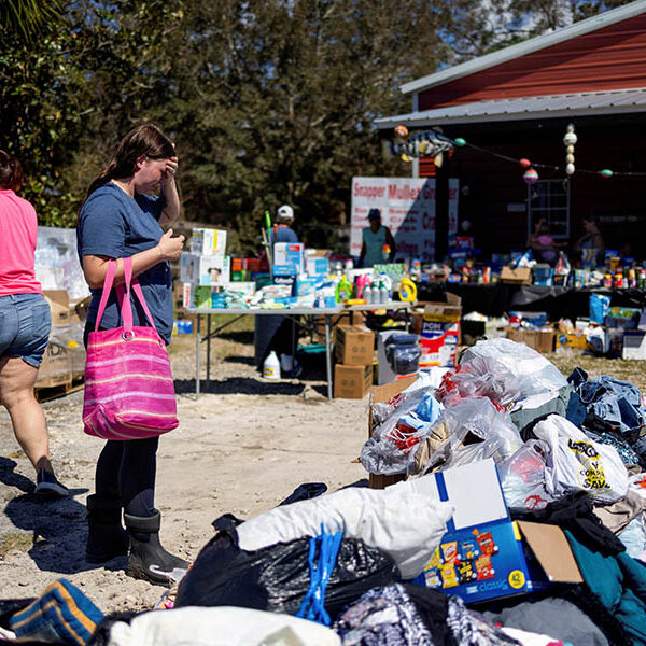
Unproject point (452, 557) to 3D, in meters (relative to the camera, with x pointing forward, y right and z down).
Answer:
(2.66, 0.45, 0.81)

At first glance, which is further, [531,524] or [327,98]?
[327,98]

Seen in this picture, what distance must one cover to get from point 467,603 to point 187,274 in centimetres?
517

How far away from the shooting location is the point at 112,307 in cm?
320

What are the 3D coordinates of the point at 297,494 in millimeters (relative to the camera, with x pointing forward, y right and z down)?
(3066, -101, 687)

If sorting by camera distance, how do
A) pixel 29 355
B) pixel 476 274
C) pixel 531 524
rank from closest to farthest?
pixel 531 524 → pixel 29 355 → pixel 476 274

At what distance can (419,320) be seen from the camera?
28.4 ft

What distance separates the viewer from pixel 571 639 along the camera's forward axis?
8.33ft

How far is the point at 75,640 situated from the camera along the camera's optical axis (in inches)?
85.8

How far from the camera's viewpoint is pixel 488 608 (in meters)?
2.70

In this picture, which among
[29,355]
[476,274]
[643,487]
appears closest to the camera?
[643,487]

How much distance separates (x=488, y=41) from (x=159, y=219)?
32.8m

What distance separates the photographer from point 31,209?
173 inches

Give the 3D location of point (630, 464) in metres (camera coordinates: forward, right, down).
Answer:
(3.77, 1.51, 0.70)

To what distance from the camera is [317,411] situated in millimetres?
7078

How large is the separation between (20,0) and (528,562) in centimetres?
631

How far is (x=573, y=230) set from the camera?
609 inches

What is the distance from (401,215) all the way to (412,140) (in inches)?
103

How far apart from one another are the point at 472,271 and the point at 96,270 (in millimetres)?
10144

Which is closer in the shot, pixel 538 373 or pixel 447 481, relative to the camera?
pixel 447 481

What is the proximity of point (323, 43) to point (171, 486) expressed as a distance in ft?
69.0

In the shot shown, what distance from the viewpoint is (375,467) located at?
3688mm

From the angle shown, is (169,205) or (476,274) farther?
(476,274)
